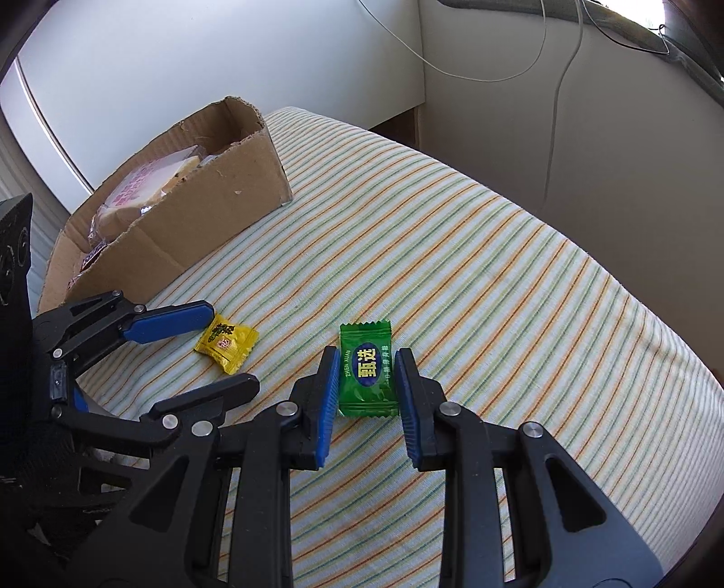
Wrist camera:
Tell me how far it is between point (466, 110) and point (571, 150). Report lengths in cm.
approximately 22.3 centimeters
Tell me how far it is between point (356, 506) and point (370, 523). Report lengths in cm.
approximately 1.0 centimeters
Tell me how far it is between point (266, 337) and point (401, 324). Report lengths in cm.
approximately 7.1 centimeters
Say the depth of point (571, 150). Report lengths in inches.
approximately 12.8 inches
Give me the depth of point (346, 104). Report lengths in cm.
approximately 40.6 centimeters
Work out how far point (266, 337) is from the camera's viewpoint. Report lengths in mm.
approximately 141 millimeters
